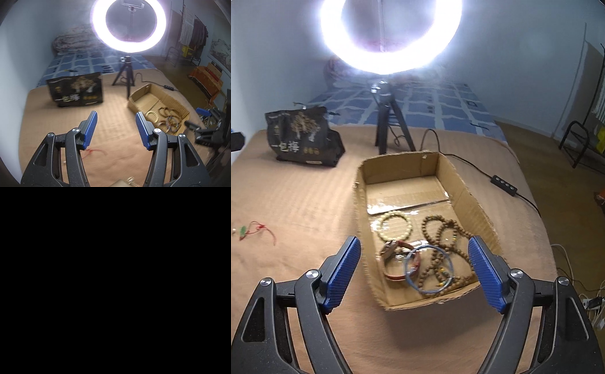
* **the surface at (74,102) depth (from camera):** 35.2 centimeters.
* **farther-by the surface at (98,41) vs the box at pixel (167,101):** 54.8 centimeters.
* **the surface at (171,105) distance from the box at pixel (167,101):** 3.2 centimeters.
* **the surface at (159,95)–the surface at (84,159) distance:** 42.4 centimeters.
